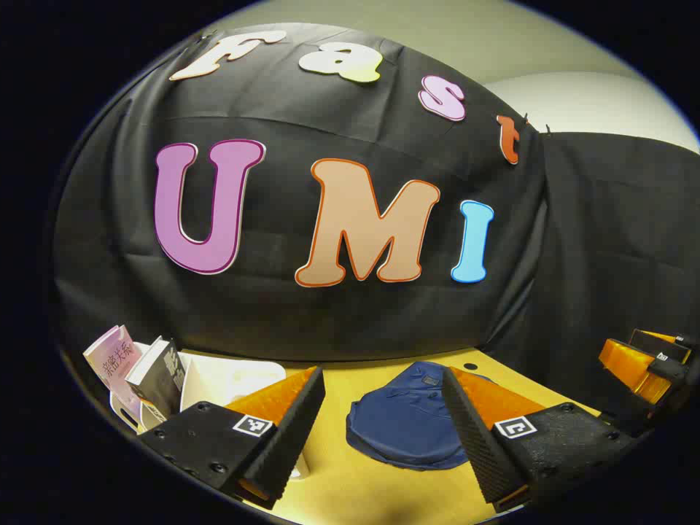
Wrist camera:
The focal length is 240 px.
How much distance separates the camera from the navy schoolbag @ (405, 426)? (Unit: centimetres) Approximately 39.9 centimetres.
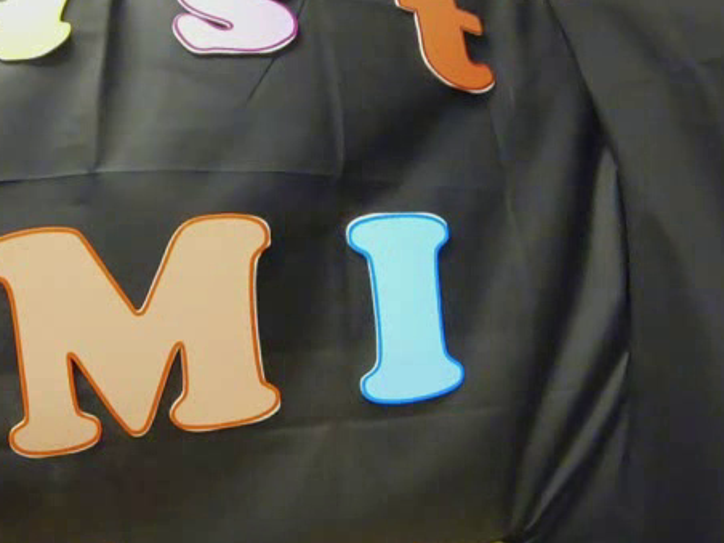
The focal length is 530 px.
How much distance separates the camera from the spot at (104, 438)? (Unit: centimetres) Approximately 51.4 centimetres.
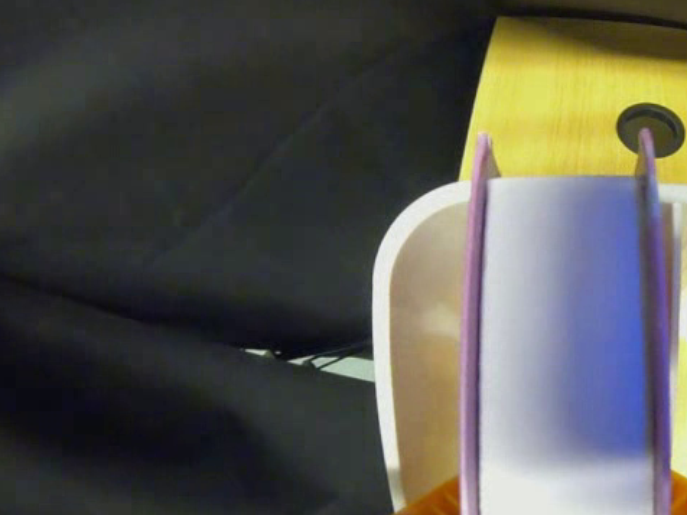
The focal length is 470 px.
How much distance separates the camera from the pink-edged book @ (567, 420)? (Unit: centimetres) Approximately 7.5 centimetres.
